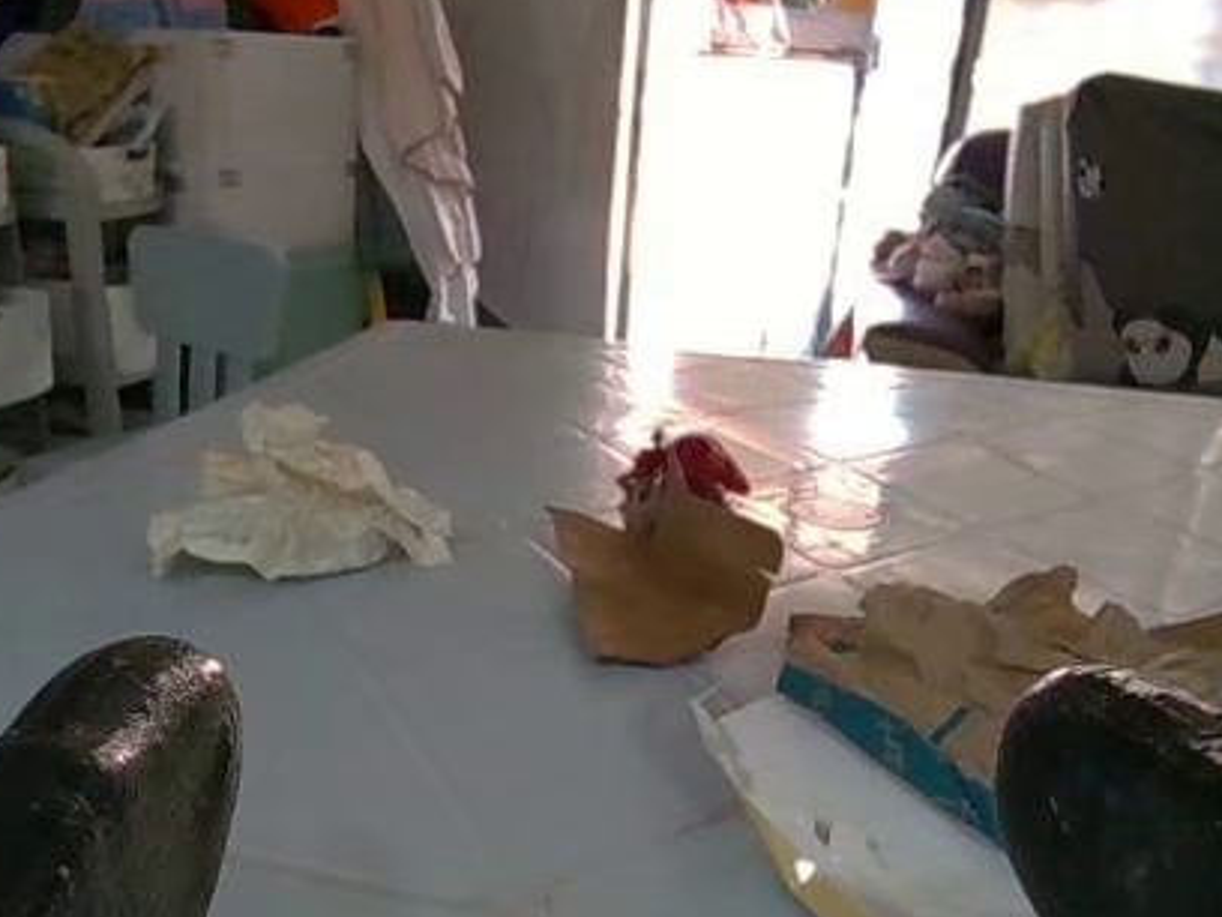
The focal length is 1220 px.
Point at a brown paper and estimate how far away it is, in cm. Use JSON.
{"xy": [666, 588], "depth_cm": 47.6}
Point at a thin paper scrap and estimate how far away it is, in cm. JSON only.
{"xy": [295, 507], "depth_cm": 51.5}
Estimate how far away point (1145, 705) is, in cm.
8.8
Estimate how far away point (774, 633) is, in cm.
46.9
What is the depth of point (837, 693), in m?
0.36
